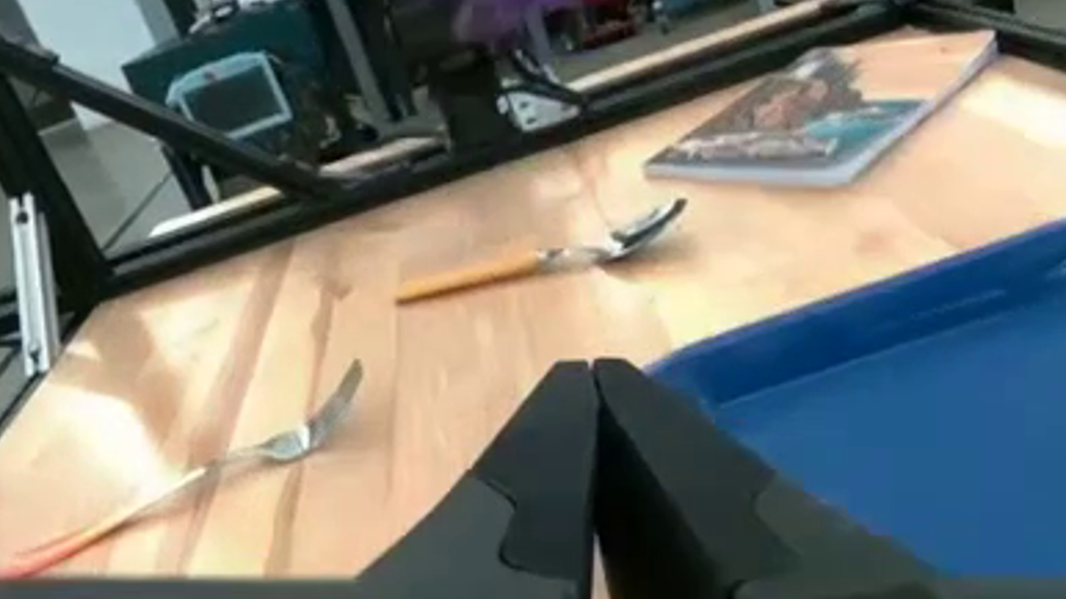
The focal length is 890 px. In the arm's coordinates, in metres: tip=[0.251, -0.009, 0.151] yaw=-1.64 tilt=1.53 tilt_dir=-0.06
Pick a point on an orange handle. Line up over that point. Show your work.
Orange handle: pixel (523, 263)
Spot straight below the gripper: below the picture
Offset right in the picture ~ -0.048 m
Offset up in the picture ~ 0.399 m
Picture right, in the arm's axes = (cos(yaw), sin(yaw)) = (cos(-1.64), sin(-1.64)) = (-0.069, -0.998)
Picture up, in the arm's axes = (-sin(yaw), cos(yaw)) = (0.998, -0.069)
Move = offset right * picture right + offset up * picture up = -0.048 * (-0.069, -0.998) + 0.399 * (0.998, -0.069) = (0.402, 0.020) m
New position = tip + move = (0.251, -0.009) + (0.402, 0.020) = (0.653, 0.011) m
Distance to move = sqrt(0.402**2 + 0.020**2) = 0.402 m
Already lined up (within 0.02 m)? 0.402 >= 0.02, so no
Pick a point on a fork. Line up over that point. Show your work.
Fork: pixel (288, 445)
Spot straight below the gripper: below the picture
Offset right in the picture ~ -0.176 m
Offset up in the picture ~ 0.277 m
Picture right, in the arm's axes = (cos(yaw), sin(yaw)) = (cos(-1.64), sin(-1.64)) = (-0.069, -0.998)
Picture up, in the arm's axes = (-sin(yaw), cos(yaw)) = (0.998, -0.069)
Move = offset right * picture right + offset up * picture up = -0.176 * (-0.069, -0.998) + 0.277 * (0.998, -0.069) = (0.289, 0.157) m
New position = tip + move = (0.251, -0.009) + (0.289, 0.157) = (0.540, 0.148) m
Distance to move = sqrt(0.289**2 + 0.157**2) = 0.329 m
Already lined up (within 0.02 m)? 0.329 >= 0.02, so no
